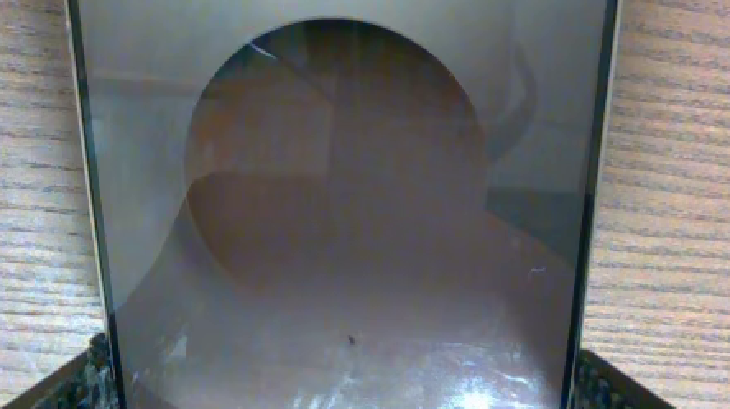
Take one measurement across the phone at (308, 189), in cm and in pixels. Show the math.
Real span: about 9.1 cm
Endpoints: (91, 189), (594, 189)
Span in the image = 594 - 91 = 503 px
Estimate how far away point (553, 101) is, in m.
0.092
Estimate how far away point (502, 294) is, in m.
0.100
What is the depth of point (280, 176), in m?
0.091
